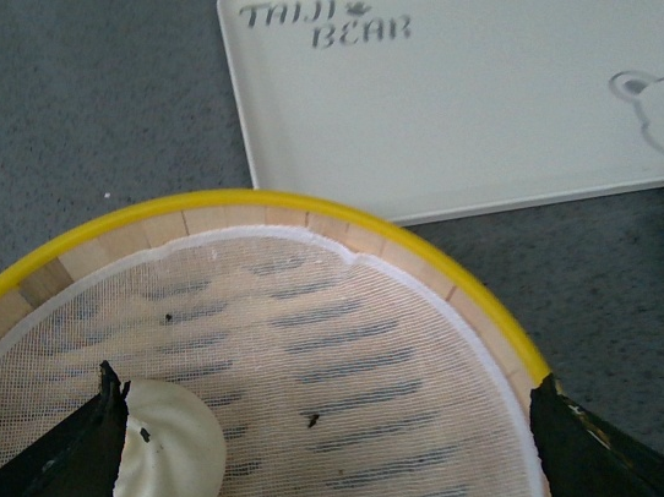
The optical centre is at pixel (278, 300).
### Relative to the point where the closed fingertips meet, find the position of the off-white bun along the camera axes x right, y down, z forward. Give the answer in cm.
(-4.2, 3.4, 4.6)

